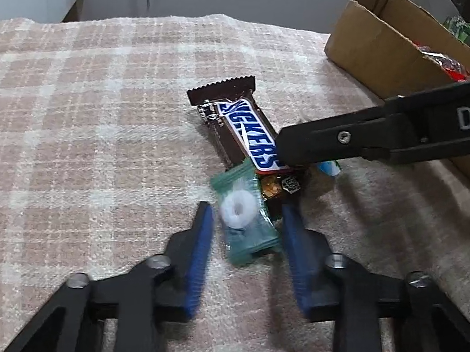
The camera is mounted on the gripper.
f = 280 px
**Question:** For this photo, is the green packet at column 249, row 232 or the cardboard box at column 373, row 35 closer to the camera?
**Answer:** green packet

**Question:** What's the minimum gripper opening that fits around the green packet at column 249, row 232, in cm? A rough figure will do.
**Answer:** 2

